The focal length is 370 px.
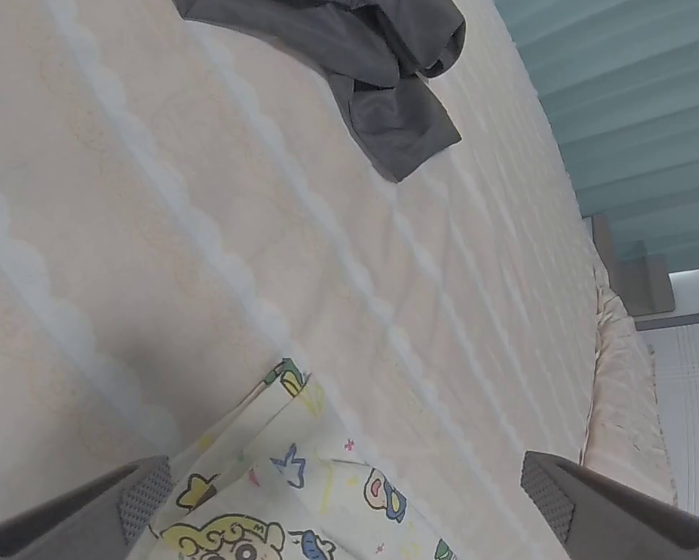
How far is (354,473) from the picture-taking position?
20.6 centimetres

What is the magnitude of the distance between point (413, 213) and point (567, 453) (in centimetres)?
56.6

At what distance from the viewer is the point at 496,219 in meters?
0.467

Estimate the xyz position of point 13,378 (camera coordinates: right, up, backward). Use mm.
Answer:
(-126, -37, -108)

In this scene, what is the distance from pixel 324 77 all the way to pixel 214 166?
0.134 m

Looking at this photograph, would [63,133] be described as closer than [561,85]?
Yes

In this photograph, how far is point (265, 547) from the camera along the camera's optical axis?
0.146 m

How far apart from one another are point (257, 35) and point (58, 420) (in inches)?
9.92

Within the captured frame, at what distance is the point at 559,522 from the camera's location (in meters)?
0.071

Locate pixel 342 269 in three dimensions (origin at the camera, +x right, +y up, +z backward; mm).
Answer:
(-5, 7, -243)

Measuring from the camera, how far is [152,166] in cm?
16.3

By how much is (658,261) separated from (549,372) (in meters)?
1.328

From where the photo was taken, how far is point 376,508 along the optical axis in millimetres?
216

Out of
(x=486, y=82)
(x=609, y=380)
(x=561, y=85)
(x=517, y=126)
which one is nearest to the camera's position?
(x=486, y=82)

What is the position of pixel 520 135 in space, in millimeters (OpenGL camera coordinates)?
(339, 285, -675)

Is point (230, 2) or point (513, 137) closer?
point (230, 2)

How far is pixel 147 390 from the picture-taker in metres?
0.145

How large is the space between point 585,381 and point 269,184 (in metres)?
0.824

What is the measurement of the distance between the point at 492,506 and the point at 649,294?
141.4 cm

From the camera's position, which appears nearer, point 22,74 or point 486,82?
point 22,74

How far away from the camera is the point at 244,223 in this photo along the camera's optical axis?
19.7cm

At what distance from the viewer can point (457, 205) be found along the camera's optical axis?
38.4 cm

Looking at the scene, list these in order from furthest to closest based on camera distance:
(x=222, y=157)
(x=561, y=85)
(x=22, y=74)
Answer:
(x=561, y=85) > (x=222, y=157) > (x=22, y=74)
